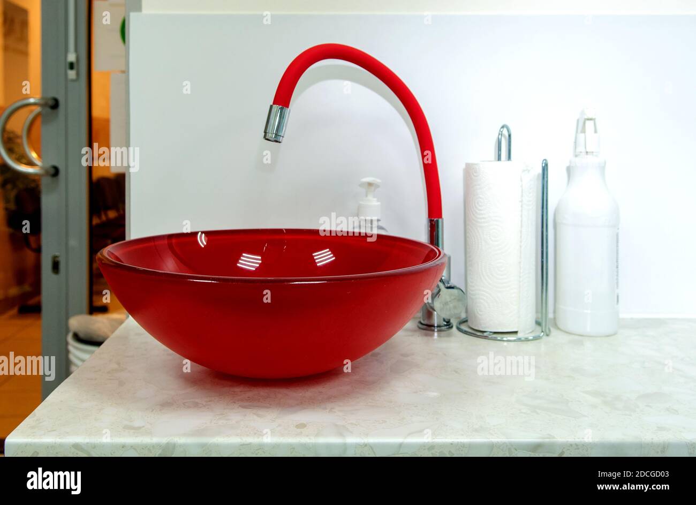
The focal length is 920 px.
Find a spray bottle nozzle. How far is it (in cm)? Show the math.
Pixel: (587, 133)
Edges: (586, 154), (588, 107)
Size in pixels = √((588 − 586)² + (154 − 107)²) = 47 px
Physical size ≈ 6.5 cm
Depth = focal length × physical size ÷ size in pixels = 920 × 6.5 ÷ 47 = 127.2 cm
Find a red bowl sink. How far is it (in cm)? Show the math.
Pixel: (272, 296)
Edges: (113, 291), (422, 296)
Size in pixels = √((422 − 113)² + (296 − 291)²) = 309 px
Physical size ≈ 33.8 cm
Depth = focal length × physical size ÷ size in pixels = 920 × 33.8 ÷ 309 = 100.6 cm
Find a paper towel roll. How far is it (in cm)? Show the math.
Pixel: (500, 245)
Edges: (499, 161), (503, 330)
Size in pixels = √((503 − 499)² + (330 − 161)²) = 169 px
Physical size ≈ 23.1 cm
Depth = focal length × physical size ÷ size in pixels = 920 × 23.1 ÷ 169 = 125.8 cm
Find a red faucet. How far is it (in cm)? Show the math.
Pixel: (276, 132)
Edges: (314, 46), (464, 305)
Size in pixels = √((464 − 314)² + (305 − 46)²) = 299 px
Physical size ≈ 41.5 cm
Depth = focal length × physical size ÷ size in pixels = 920 × 41.5 ÷ 299 = 127.7 cm
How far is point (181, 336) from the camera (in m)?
1.002
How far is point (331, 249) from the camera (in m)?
1.279
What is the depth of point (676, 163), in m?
1.386
